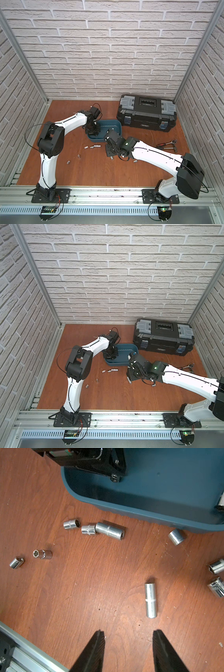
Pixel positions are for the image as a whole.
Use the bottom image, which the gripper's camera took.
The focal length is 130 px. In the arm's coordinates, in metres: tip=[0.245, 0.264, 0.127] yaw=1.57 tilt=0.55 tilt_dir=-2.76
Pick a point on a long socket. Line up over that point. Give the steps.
Long socket: at (150, 600)
Going straight down, the gripper lands at: (148, 604)
Error right in the picture ≈ 0.004 m
Error up in the picture ≈ 0.007 m
Picture right, in the arm's axes = (cos(yaw), sin(yaw)) = (cos(1.57), sin(1.57)) = (0.001, 1.000)
Picture up, in the arm's axes = (-sin(yaw), cos(yaw)) = (-1.000, 0.001)
Move = error right · picture right + error up · picture up = 0.004 · (0.001, 1.000) + 0.007 · (-1.000, 0.001) = (-0.007, 0.004) m
New position = tip + move = (0.245, 0.264) + (-0.007, 0.004) = (0.238, 0.268) m
Length of the move = √((-0.007)² + 0.004²) = 0.008 m
Lined up to begin with (within 0.02 m)? 0.008 < 0.02, so yes
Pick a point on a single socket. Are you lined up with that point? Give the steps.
Single socket: at (177, 536)
Going straight down, the gripper lands at: (148, 604)
Error right in the picture ≈ 0.041 m
Error up in the picture ≈ 0.092 m
Picture right, in the arm's axes = (cos(yaw), sin(yaw)) = (cos(1.57), sin(1.57)) = (0.001, 1.000)
Picture up, in the arm's axes = (-sin(yaw), cos(yaw)) = (-1.000, 0.001)
Move = error right · picture right + error up · picture up = 0.041 · (0.001, 1.000) + 0.092 · (-1.000, 0.001) = (-0.092, 0.041) m
New position = tip + move = (0.245, 0.264) + (-0.092, 0.041) = (0.153, 0.305) m
Length of the move = √((-0.092)² + 0.041²) = 0.101 m
Lined up (within 0.02 m)? 0.101 ≥ 0.02, so no
